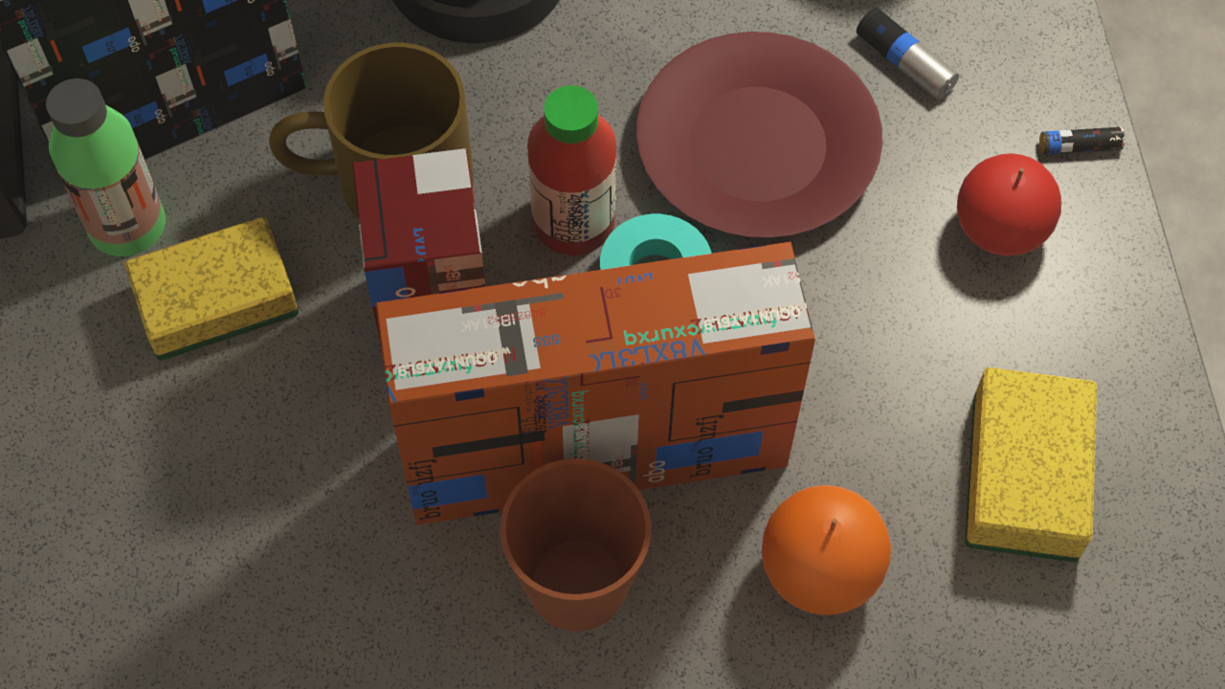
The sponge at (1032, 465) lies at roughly 103 centimeters from the camera.
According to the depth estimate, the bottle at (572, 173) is 106 centimeters from the camera.
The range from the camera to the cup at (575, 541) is 104 centimeters.
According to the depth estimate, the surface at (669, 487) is 106 centimeters from the camera.
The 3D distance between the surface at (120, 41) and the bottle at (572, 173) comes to 27 centimeters.
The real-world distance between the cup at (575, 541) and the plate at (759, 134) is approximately 29 centimeters.
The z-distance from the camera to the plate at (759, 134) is 117 centimeters.
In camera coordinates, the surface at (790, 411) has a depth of 100 centimeters.
